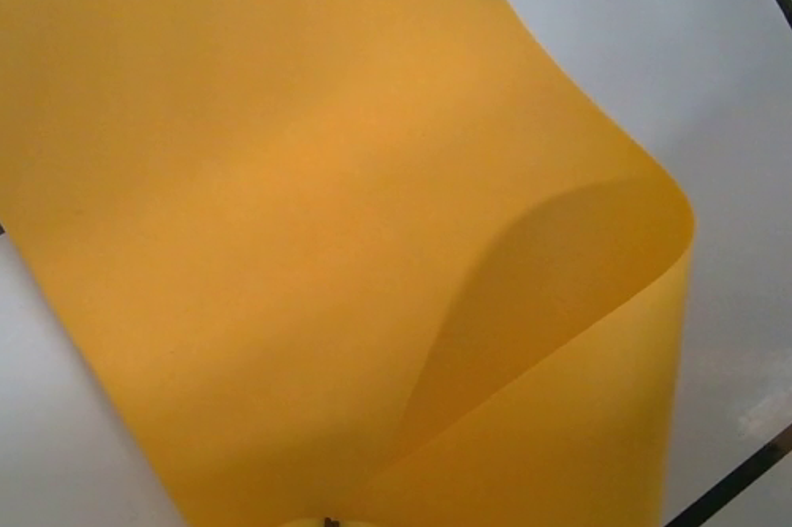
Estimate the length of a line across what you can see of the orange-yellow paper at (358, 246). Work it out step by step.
Real size ≈ 9.7 cm
Endpoints: (113, 400), (589, 102)
Size in the image = sqrt((589 - 113)^2 + (400 - 102)^2) = 562 px
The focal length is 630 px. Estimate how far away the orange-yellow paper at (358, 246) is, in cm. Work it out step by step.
Distance = focal length * real size / size in the image = 630 * 9.7 / 562 = 10.9 cm
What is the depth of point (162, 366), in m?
0.094
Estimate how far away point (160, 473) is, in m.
0.092
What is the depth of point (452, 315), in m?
0.104
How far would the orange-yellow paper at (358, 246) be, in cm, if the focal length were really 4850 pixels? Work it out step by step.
Distance = focal length * real size / size in the image = 4850 * 9.7 / 562 = 83.7 cm
